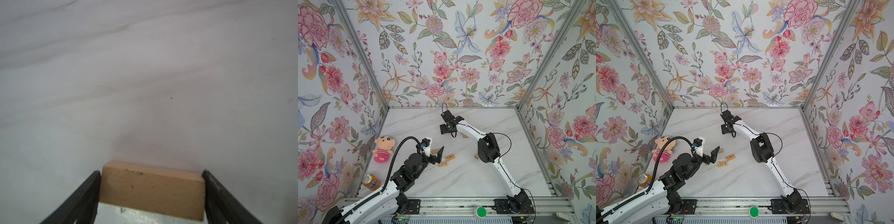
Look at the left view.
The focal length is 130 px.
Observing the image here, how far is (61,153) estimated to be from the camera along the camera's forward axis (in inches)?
4.49

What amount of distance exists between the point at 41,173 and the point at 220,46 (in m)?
0.187

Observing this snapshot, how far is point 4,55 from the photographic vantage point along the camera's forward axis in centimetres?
12.1

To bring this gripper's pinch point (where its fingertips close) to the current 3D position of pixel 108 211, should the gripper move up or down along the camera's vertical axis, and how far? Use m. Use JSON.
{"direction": "down", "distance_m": 0.033}

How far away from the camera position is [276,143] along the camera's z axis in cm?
9.5

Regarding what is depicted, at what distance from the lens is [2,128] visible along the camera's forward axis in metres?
0.121

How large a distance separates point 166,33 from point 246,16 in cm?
6.5

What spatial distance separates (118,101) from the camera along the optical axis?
108 mm

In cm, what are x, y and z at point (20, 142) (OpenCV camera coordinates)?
(-11.9, 2.6, 11.8)

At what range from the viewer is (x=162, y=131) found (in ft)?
0.342

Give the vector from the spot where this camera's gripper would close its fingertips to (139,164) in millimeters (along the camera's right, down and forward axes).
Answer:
(-8, -5, 10)

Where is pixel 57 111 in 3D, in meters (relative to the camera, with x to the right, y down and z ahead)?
(-0.083, -0.001, 0.114)

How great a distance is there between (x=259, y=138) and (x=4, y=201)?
0.227 metres

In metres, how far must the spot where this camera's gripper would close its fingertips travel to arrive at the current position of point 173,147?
0.029

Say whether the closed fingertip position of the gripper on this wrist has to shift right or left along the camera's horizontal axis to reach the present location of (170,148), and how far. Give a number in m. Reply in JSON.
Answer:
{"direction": "right", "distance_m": 0.018}

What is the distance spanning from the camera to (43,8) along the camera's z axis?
117 mm

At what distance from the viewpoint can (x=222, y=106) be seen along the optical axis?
0.325ft

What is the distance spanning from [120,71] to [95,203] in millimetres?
94

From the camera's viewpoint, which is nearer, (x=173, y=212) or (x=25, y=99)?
(x=173, y=212)

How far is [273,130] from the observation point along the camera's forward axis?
3.76 inches

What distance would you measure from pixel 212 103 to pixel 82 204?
0.107 m

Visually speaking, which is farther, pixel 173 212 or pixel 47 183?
pixel 47 183

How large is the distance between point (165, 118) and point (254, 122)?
6.9cm

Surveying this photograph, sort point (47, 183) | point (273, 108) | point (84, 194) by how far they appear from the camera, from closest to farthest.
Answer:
point (84, 194) < point (273, 108) < point (47, 183)

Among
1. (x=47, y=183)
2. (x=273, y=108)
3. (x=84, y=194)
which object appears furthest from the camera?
(x=47, y=183)

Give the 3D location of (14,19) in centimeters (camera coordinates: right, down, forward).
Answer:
(-13.3, -8.5, 12.1)

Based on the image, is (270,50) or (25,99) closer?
(270,50)
